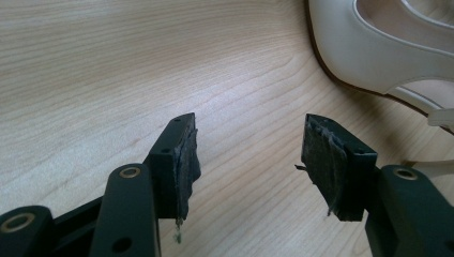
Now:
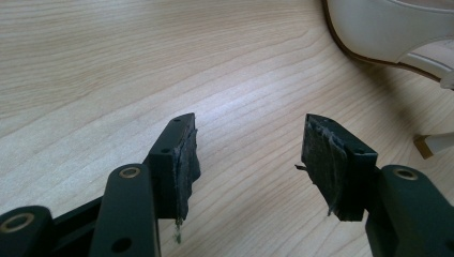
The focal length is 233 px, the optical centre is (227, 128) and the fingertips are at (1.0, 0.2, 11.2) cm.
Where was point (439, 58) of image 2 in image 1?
[427, 93]
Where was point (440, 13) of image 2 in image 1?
[427, 51]
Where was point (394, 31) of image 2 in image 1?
[382, 64]
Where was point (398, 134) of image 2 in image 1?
[386, 162]
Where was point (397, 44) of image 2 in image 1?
[385, 77]
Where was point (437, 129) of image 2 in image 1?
[422, 154]
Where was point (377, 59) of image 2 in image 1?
[365, 88]
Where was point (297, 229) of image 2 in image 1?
out of view
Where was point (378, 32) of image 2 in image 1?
[365, 63]
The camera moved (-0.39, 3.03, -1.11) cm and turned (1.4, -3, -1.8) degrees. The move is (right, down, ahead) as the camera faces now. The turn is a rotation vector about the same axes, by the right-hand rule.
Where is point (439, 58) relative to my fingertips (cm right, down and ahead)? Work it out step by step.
In image 1: (427, 93)
Lens distortion: small
Corrected for the turn = (427, 93) rotated by (-1.4, 3, 1.8) degrees = (449, 104)
Disparity in y = 104 - 58 = 46 px
Pixels from centre = 104 - 128 = -24 px
Depth = (focal length × move down - pixels from centre × move ahead) / disparity = (233 × 3.03 - (-24) × (-1.11)) / 46 = (705.99 - 26.64) / 46 = 679.35 / 46 = 14.8 cm
Right of the camera = (x - centre x) × depth / focal length = (439 - 227) × 14.8 / 233 = 13.5 cm
Down from the camera = (y - centre y) × depth / focal length = (58 - 128) × 14.8 / 233 = -4.4 cm
From the fingertips = (right, down, depth) - fingertips = (13.5, -4.4, 14.8) - (1.0, 0.2, 11.2) = (12.5, -4.6, 3.6) cm
Would the fingertips close on that exact spot? no
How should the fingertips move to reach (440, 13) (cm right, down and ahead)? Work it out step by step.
In image 1: (427, 51)
Lens distortion: small
Corrected for the turn = (427, 51) rotated by (-1.4, 3, 1.8) degrees = (450, 60)
Disparity in y = 60 - 13 = 47 px
Pixels from centre = 60 - 128 = -68 px
Depth = (focal length × move down - pixels from centre × move ahead) / disparity = (233 × 3.03 - (-68) × (-1.11)) / 47 = (705.99 - 75.48) / 47 = 630.51 / 47 = 13.4 cm
Right of the camera = (x - centre x) × depth / focal length = (440 - 227) × 13.4 / 233 = 12.2 cm
Down from the camera = (y - centre y) × depth / focal length = (13 - 128) × 13.4 / 233 = -6.6 cm
From the fingertips = (right, down, depth) - fingertips = (12.2, -6.6, 13.4) - (1.0, 0.2, 11.2) = (11.2, -6.8, 2.2) cm
Would the fingertips close on that exact spot? no
